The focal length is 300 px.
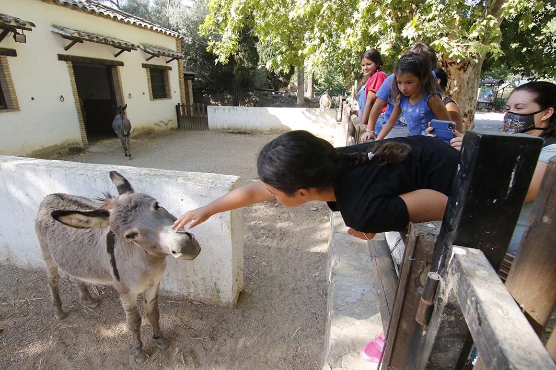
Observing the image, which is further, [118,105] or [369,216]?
[118,105]

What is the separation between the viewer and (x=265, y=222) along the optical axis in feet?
15.3

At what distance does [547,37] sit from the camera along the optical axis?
7742 millimetres

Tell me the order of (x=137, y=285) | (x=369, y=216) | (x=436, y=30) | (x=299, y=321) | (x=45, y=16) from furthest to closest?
(x=45, y=16)
(x=436, y=30)
(x=299, y=321)
(x=137, y=285)
(x=369, y=216)

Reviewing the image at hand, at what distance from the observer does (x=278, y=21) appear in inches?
306

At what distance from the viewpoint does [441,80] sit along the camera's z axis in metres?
3.28

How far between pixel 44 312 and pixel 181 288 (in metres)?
1.33

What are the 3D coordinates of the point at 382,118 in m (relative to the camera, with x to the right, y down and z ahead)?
(1.36, -0.87, 3.88)

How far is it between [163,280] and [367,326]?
1.98 metres

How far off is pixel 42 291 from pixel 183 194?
206 centimetres

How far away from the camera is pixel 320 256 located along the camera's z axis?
3.79 m

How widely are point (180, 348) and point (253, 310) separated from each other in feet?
2.38

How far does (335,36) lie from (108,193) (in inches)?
282

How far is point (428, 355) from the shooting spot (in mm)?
929

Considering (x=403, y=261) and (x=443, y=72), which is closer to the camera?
(x=403, y=261)

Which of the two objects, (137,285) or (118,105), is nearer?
(137,285)

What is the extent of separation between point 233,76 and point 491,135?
20059 mm

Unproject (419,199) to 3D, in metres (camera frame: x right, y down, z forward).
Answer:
(0.56, 0.06, 1.18)

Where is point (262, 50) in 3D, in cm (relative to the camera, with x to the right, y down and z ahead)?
(-91, -796, 1756)

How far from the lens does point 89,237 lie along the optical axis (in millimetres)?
2527

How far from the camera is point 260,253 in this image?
3.85 metres

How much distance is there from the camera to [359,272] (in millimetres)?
2533

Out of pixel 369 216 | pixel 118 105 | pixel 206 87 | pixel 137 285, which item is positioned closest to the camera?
pixel 369 216
